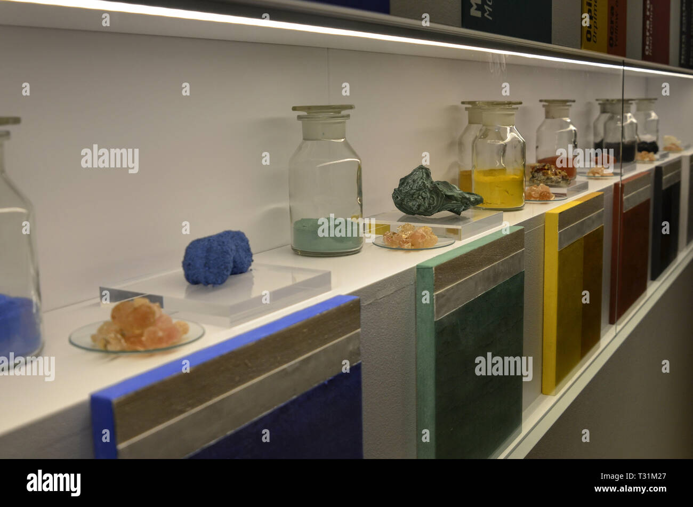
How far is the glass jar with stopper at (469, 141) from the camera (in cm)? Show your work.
Opposite edges: (473, 100), (465, 191)
Physical span: about 23.8 cm
Span in pixels = sqrt((473 - 465)^2 + (191 - 100)^2) = 91 px
Focal length: about 710 px
Depth = focal length * physical span / span in pixels = 710 * 23.8 / 91 = 185.7 cm
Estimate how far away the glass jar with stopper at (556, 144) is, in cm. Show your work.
Opposite edges: (571, 99), (569, 180)
Physical span: about 25.5 cm
Span in pixels = sqrt((571 - 569)^2 + (180 - 99)^2) = 81 px
Depth = focal length * physical span / span in pixels = 710 * 25.5 / 81 = 223.5 cm
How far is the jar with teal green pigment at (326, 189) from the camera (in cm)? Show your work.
Opposite edges: (323, 104), (327, 256)
Physical span: about 25.5 cm
Span in pixels = sqrt((327 - 323)^2 + (256 - 104)^2) = 152 px
Depth = focal length * physical span / span in pixels = 710 * 25.5 / 152 = 119.1 cm
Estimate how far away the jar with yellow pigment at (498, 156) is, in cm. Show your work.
Opposite edges: (498, 103), (498, 210)
Physical span: about 25.2 cm
Span in pixels = 210 - 103 = 107 px
Depth = focal length * physical span / span in pixels = 710 * 25.2 / 107 = 167.2 cm
